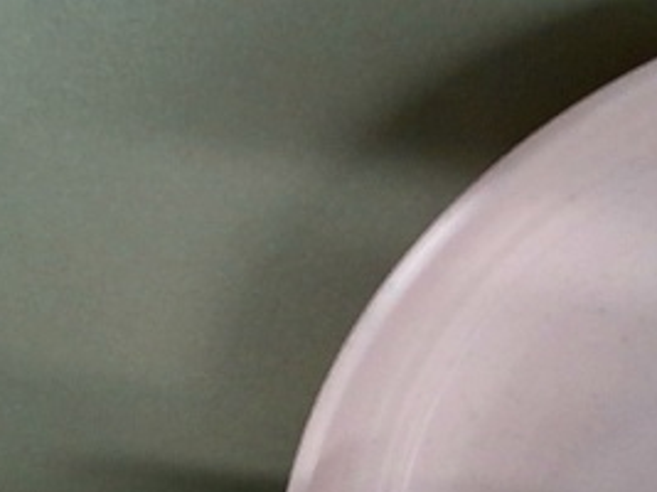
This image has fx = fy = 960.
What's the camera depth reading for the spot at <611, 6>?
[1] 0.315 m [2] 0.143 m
2
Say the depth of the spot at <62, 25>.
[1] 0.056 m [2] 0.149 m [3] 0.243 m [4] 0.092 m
2
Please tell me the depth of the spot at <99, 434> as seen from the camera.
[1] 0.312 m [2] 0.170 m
2
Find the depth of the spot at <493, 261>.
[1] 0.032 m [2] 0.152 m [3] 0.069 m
2
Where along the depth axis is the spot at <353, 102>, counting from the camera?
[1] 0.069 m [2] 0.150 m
2
